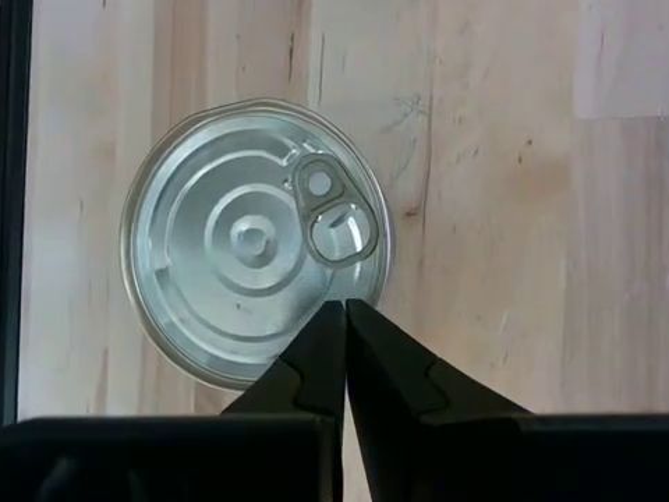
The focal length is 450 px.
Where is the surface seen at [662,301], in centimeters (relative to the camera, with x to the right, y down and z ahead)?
(9.9, 1.5, 14.2)

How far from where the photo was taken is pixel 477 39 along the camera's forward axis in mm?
156

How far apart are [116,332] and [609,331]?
0.617 ft

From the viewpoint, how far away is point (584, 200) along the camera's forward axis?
0.148m

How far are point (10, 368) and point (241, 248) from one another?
0.159m

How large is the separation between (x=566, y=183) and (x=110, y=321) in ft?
0.611

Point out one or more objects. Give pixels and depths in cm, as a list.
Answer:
- silver pull-tab can [248, 237]: 13.4 cm

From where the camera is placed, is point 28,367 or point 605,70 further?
point 28,367

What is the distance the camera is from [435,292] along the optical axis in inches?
6.27

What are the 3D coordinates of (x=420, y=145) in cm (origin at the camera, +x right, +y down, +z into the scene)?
(3.0, -3.7, 16.1)

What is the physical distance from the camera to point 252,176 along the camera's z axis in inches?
5.22

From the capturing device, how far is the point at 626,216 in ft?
0.475

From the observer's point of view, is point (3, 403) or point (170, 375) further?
point (3, 403)

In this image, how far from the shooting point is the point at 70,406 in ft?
0.655

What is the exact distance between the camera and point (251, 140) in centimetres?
13.1

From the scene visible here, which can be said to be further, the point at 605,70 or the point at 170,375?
the point at 170,375

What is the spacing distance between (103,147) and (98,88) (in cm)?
2.7

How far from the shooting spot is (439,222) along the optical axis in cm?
15.9
